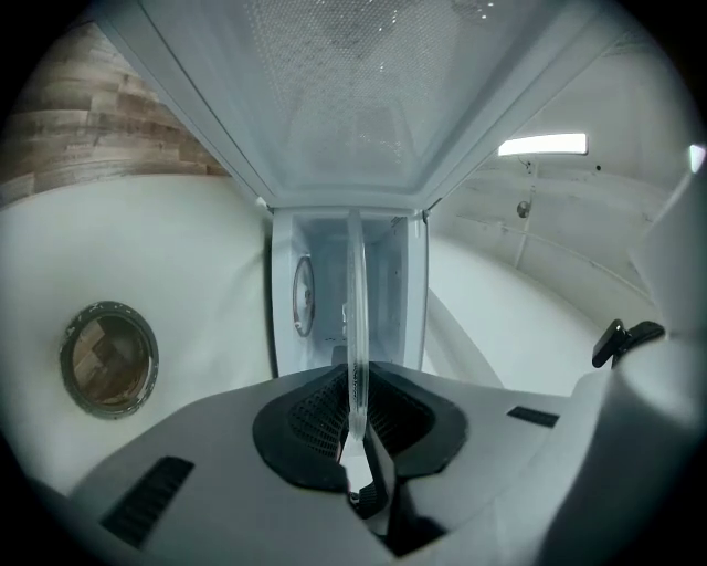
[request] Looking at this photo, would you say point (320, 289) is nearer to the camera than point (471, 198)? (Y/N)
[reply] Y
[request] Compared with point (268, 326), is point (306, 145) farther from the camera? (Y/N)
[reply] N
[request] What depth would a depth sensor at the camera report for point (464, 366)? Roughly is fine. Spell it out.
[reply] Sixty-six centimetres
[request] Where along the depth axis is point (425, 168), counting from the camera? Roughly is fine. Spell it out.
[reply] Fifteen centimetres
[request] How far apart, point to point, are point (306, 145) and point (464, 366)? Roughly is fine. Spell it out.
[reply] Ninety-four centimetres
